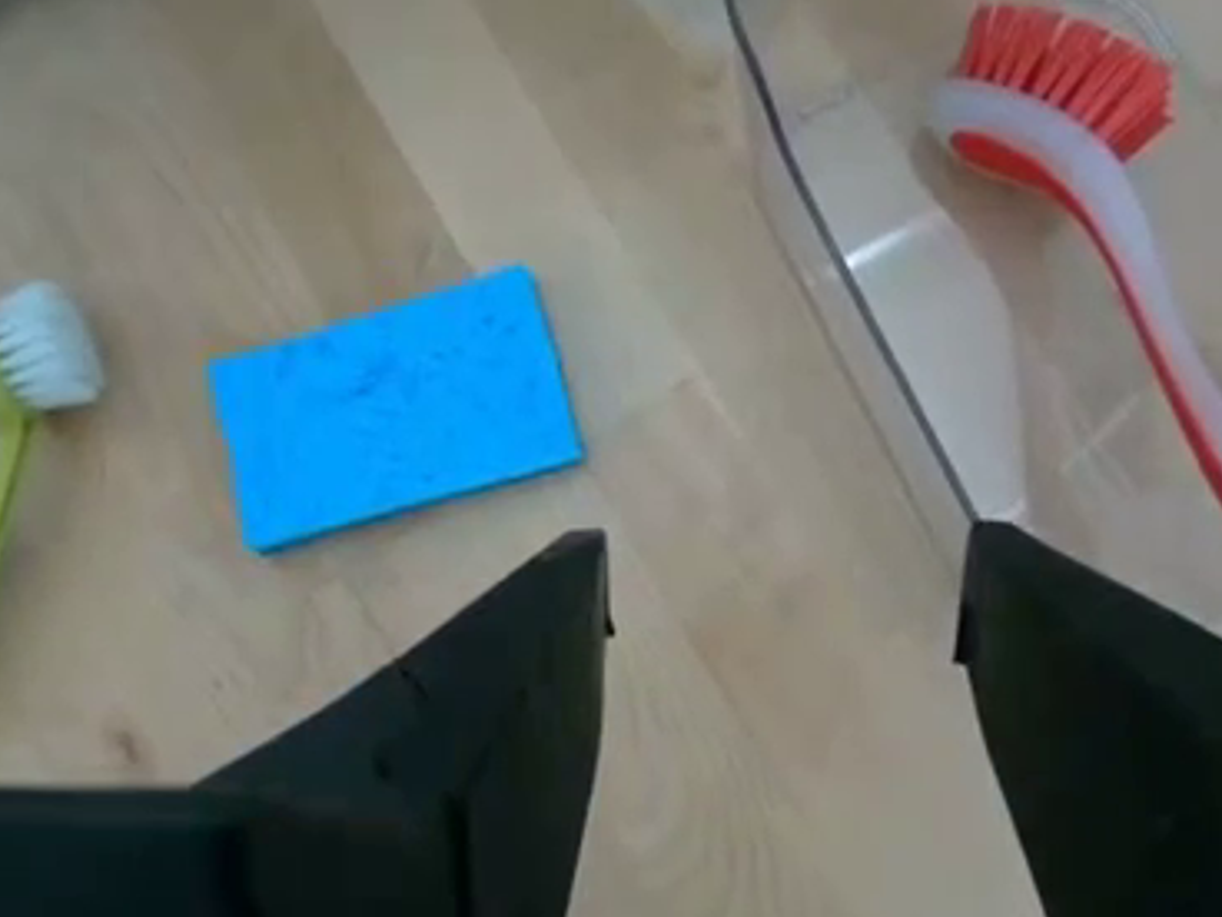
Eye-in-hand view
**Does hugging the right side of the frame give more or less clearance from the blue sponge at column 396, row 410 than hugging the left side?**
more

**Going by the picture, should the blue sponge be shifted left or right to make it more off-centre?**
left

